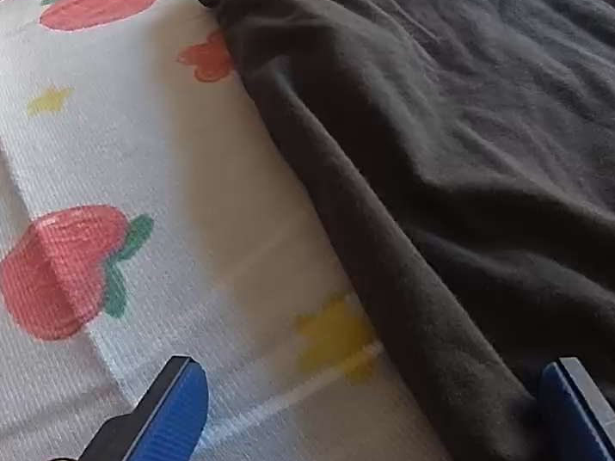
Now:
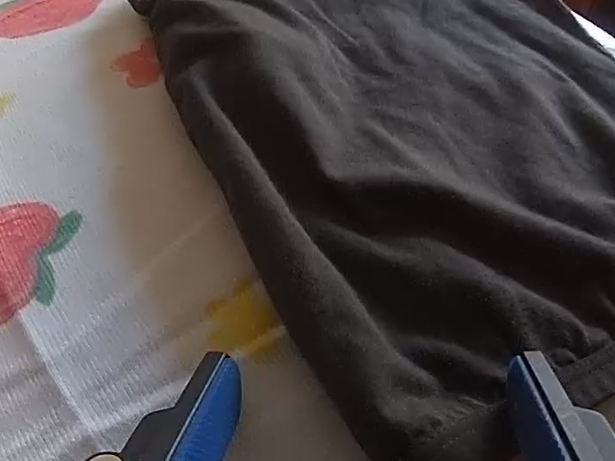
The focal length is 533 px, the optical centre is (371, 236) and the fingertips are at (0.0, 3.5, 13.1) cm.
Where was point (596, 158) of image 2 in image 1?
out of view
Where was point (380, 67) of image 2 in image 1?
[463, 65]
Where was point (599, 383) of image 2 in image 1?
out of view
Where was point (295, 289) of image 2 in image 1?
[405, 307]
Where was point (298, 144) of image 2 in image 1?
[391, 147]
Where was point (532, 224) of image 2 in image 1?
out of view
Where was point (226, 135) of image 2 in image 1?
[318, 135]
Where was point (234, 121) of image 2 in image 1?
[323, 121]
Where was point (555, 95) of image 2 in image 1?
out of view
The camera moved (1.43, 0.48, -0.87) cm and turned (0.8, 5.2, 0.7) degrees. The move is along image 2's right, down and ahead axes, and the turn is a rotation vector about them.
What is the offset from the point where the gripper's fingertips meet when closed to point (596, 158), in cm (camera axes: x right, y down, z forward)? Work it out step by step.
In image 1: out of view, so can't triangulate
Depth by eye ≈ 19.3 cm
Right of the camera ≈ 8.8 cm
Down from the camera ≈ -3.0 cm
Offset = (right, down, depth) - fingertips = (8.8, -3.0, 19.3) - (0.0, 3.5, 13.1) = (8.8, -6.5, 6.2) cm
Would closing now pinch that exact spot? no
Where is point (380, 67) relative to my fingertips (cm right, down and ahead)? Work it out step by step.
In image 1: (463, 65)
Lens distortion: too large to triangulate
Depth by eye ≈ 21.4 cm
Right of the camera ≈ 0.4 cm
Down from the camera ≈ -7.0 cm
Offset = (right, down, depth) - fingertips = (0.4, -7.0, 21.4) - (0.0, 3.5, 13.1) = (0.4, -10.5, 8.3) cm
Would closing now pinch that exact spot? no
